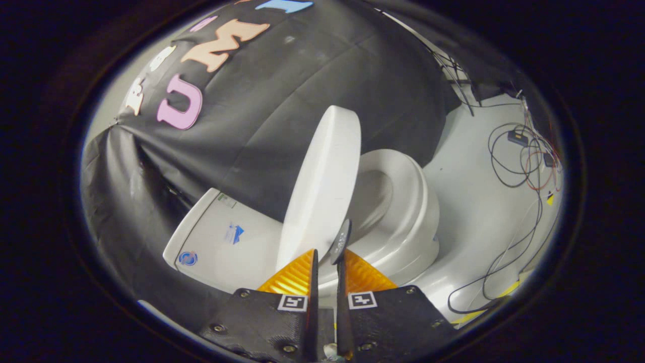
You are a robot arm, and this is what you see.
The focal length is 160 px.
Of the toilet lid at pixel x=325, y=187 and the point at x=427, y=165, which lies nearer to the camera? The toilet lid at pixel x=325, y=187
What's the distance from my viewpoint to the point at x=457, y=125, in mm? 630 mm
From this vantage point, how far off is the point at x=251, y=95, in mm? 511 mm
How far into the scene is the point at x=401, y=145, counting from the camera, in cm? 68.8 cm
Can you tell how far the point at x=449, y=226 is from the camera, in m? 0.455 m
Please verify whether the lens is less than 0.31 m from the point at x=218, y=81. No
